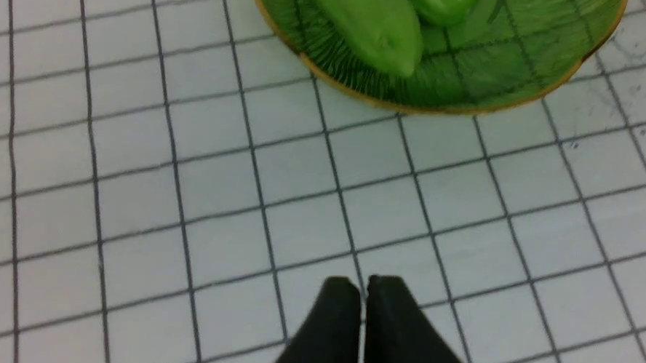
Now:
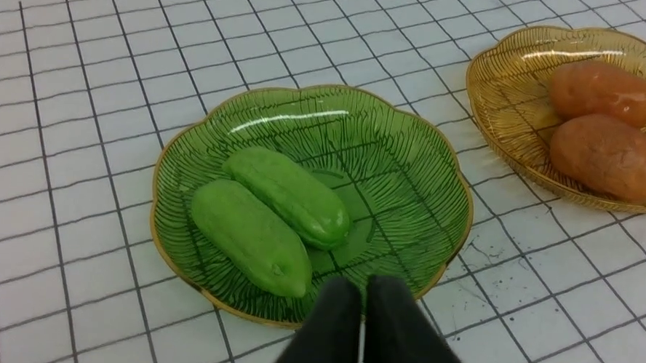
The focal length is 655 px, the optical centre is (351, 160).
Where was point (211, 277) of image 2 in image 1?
[310, 41]
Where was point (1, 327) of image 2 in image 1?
[92, 65]
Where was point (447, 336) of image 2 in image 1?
[564, 141]
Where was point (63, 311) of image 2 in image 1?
[155, 57]
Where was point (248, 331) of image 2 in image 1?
[345, 106]
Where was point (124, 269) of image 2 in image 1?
[219, 20]
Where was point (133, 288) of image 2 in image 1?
[228, 42]
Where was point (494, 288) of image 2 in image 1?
[629, 95]
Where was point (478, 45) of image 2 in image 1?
out of view
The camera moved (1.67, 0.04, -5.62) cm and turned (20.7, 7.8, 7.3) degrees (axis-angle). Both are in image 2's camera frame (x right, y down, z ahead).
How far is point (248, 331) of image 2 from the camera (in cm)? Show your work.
In image 1: (345, 106)
Lens distortion: small
Corrected for the turn = (345, 106) rotated by (-20.7, -7.8, -7.3) degrees = (261, 355)
Shift in y = 355 - 331 = 24 px
Pixels from centre = 355 - 160 = 195 px
Depth = (focal length * move down - pixels from centre * move ahead) / shift = (655 * 0.04 - 195 * (-5.62)) / 24 = (26.2 - (-1095.9)) / 24 = 1122.1 / 24 = 46.8 cm
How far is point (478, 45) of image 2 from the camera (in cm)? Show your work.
In image 1: out of view, so can't triangulate
Estimated depth: about 73.1 cm
